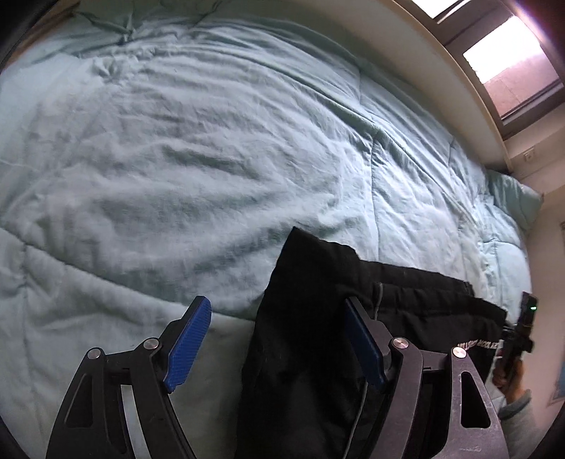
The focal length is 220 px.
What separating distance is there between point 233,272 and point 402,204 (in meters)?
0.288

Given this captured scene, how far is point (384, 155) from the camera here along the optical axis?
321mm

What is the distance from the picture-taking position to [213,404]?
0.129 metres

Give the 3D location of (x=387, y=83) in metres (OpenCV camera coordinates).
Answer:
(0.259, -0.378, 0.378)

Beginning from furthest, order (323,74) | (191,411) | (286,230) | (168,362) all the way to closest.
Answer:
(323,74) → (286,230) → (191,411) → (168,362)

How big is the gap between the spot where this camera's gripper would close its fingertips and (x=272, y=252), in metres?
0.060

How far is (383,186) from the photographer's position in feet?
0.970

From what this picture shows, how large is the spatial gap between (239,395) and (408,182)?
15.85 inches

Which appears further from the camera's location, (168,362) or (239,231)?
(239,231)

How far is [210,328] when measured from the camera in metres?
0.148

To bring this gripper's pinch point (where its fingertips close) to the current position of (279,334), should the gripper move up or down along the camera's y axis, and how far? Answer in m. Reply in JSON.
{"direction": "down", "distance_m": 0.025}

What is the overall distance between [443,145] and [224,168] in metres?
0.638

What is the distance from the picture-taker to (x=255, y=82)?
0.228m

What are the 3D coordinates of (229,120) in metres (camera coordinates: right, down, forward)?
(-0.051, -0.124, 0.198)

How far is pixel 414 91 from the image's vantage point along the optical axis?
0.420m

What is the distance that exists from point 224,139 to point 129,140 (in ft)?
0.304

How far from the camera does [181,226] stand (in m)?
0.156

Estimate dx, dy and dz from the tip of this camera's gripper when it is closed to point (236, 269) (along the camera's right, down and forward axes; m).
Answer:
(-0.034, -0.012, 0.037)

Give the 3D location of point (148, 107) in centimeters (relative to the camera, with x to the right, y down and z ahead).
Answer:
(-13.5, -13.8, 16.5)

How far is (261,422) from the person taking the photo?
10.3cm

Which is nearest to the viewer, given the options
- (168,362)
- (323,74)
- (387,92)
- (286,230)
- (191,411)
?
(168,362)

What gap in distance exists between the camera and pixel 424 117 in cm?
42.8

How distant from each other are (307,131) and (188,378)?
279 mm

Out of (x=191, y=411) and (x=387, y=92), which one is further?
(x=387, y=92)

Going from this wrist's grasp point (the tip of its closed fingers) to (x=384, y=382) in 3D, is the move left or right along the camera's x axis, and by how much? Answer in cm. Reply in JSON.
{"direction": "right", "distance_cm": 3.7}

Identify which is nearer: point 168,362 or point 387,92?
point 168,362

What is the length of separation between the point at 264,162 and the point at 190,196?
0.080 meters
